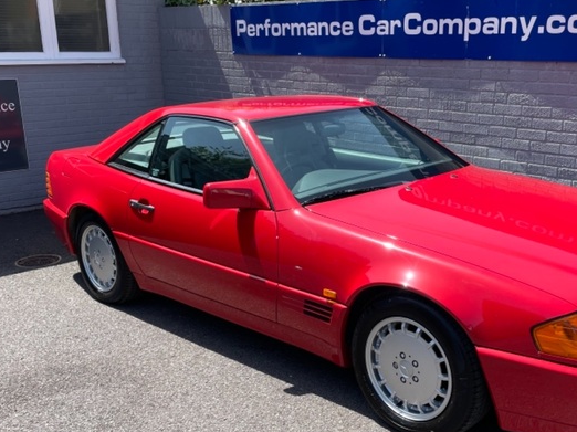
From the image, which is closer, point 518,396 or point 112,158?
point 518,396

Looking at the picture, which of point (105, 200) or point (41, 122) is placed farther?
point (41, 122)

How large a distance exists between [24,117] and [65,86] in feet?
2.09

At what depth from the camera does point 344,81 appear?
7691mm

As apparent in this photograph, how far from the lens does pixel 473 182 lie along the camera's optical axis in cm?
442

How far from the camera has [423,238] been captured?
11.6ft

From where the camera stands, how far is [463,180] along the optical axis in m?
4.45

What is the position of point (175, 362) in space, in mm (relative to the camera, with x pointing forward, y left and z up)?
(4573, 683, -889)

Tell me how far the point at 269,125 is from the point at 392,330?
61.3 inches

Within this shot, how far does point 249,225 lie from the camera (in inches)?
164

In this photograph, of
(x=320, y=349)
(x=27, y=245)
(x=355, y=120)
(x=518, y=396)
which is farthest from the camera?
(x=27, y=245)

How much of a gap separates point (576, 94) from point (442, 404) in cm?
337

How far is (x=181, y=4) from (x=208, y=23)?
3.56 ft

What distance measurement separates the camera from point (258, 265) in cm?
413

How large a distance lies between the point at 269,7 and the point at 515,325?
19.8ft

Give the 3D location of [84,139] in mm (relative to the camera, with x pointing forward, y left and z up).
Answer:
(9522, 2492, 926)

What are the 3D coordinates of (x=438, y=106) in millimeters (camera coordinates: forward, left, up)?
(6817, -1354, 987)

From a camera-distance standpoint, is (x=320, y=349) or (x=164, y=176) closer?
(x=320, y=349)

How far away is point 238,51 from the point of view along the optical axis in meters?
8.89

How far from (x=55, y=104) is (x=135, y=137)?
14.2 feet

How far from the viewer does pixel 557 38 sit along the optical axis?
5768mm

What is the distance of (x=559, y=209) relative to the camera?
3927 millimetres

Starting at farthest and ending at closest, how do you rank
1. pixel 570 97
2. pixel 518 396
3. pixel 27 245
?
pixel 27 245, pixel 570 97, pixel 518 396
